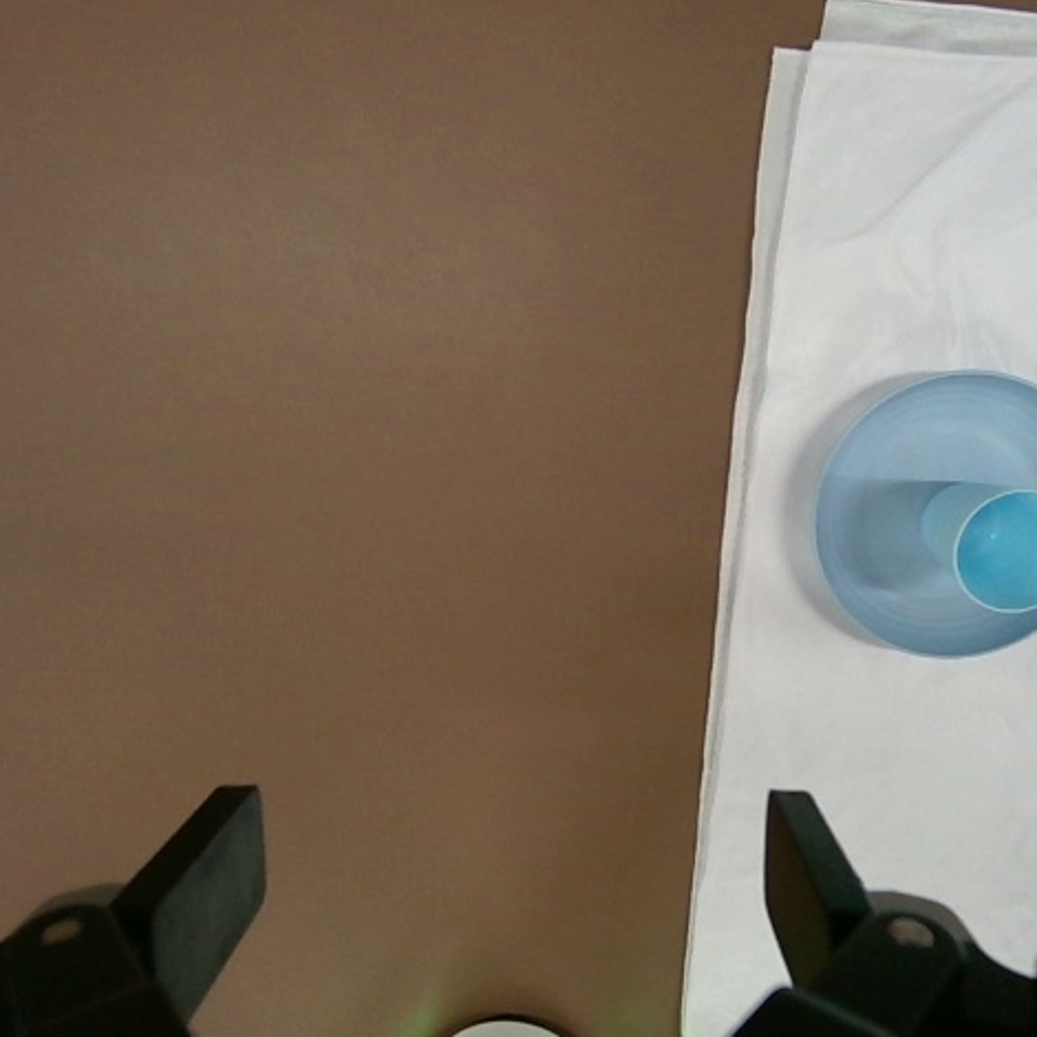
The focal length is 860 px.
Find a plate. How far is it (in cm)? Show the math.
Location: (989, 429)
Edges: (961, 371), (961, 656)
Apparent span = 656 - 371 = 285 px
Real span ≈ 19.9 cm
Depth = focal length · real span / apparent span = 860 · 19.9 / 285 = 60.0 cm
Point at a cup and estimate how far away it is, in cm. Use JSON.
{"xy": [1009, 541], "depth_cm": 56.9}
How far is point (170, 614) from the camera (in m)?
0.645
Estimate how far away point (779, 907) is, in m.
0.139
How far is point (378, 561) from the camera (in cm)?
63.0
